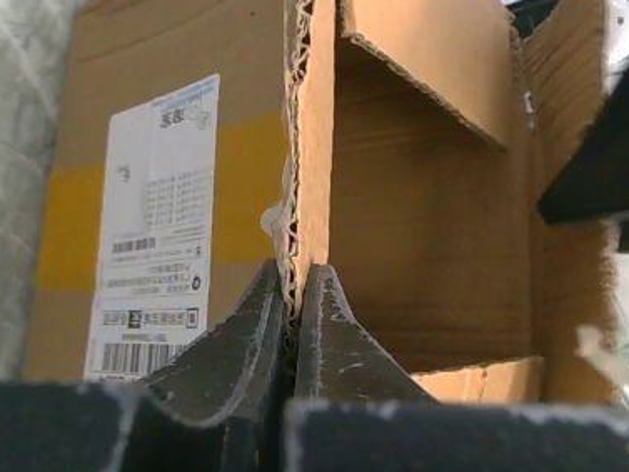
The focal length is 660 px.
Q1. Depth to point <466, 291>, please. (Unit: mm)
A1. Point <466, 291> sits about 311 millimeters away.

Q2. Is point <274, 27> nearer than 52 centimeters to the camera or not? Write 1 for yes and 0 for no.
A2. 1

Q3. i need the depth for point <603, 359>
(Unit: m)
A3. About 0.250 meters.

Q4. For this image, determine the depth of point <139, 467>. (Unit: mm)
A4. Looks like 41 millimeters.

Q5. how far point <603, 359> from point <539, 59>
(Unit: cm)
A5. Around 14.2 centimeters.

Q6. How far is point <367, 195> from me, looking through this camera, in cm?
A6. Roughly 35.3 centimeters from the viewpoint.

